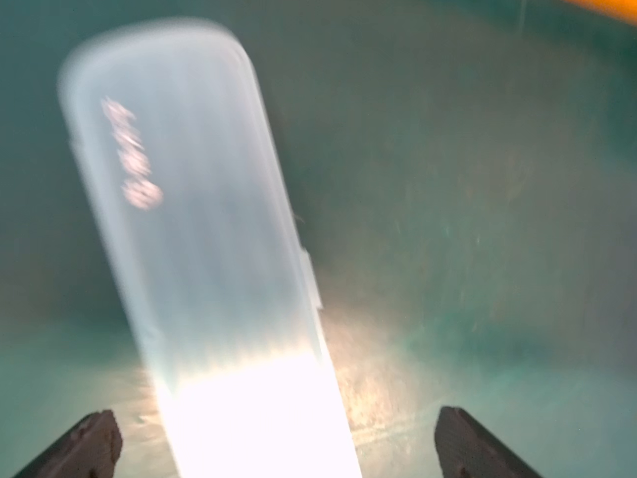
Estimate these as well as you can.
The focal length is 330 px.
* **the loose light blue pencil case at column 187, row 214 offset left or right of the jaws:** Left 40 mm.
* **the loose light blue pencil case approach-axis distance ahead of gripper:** 72 mm.
